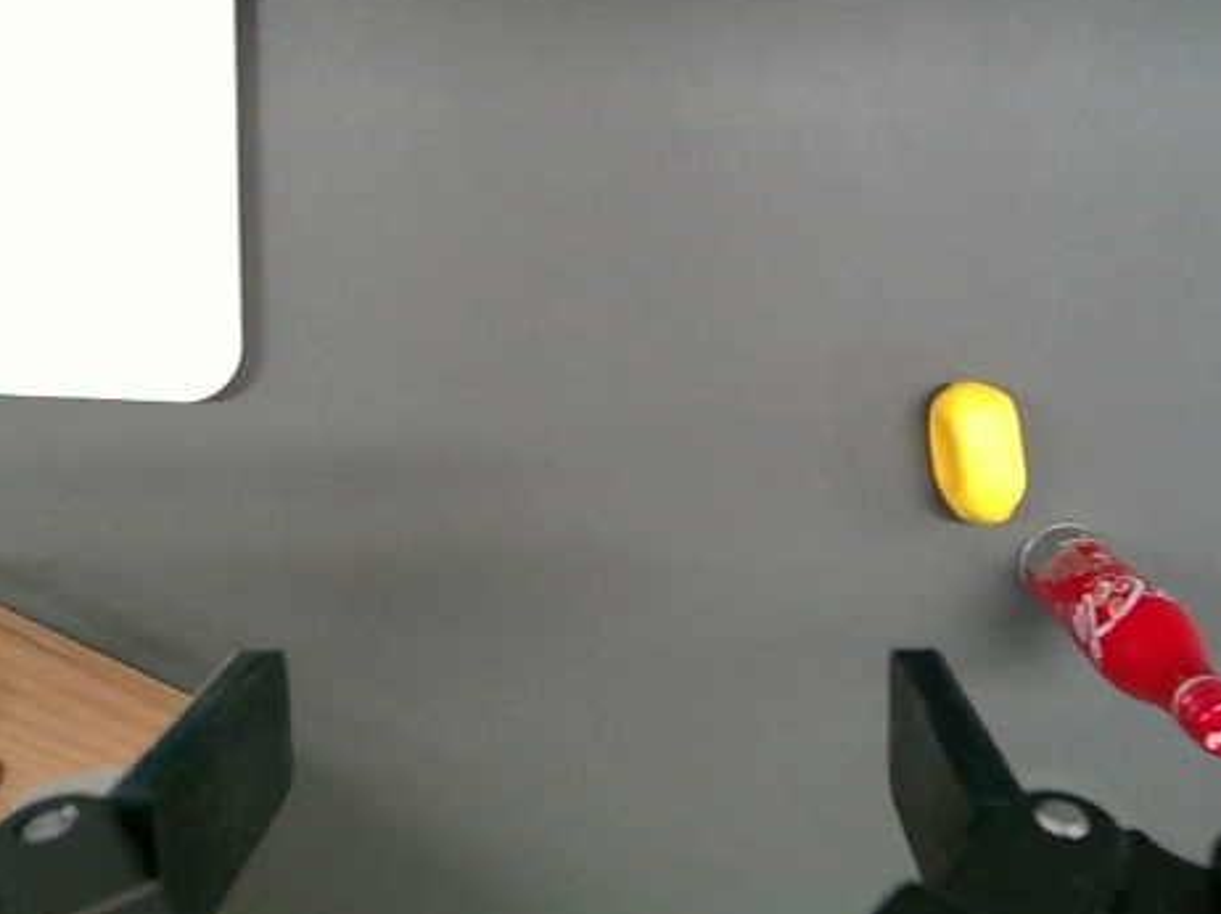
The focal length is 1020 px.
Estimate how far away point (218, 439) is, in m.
0.59
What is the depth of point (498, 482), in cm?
59.8
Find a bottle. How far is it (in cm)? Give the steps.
Pixel: (1132, 630)
Edges: (1106, 678), (1179, 605)
Span in the image = √((1179 - 1106)² + (678 - 605)²) = 103 px
Real span ≈ 5.0 cm
Depth = focal length · real span / span in the image = 1020 · 5.0 / 103 = 49.5 cm
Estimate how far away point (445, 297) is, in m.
0.58
